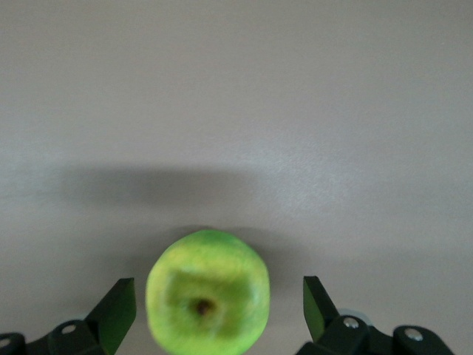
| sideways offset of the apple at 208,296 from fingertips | left: 6 mm |
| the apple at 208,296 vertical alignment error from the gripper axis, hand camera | down: 9 mm |
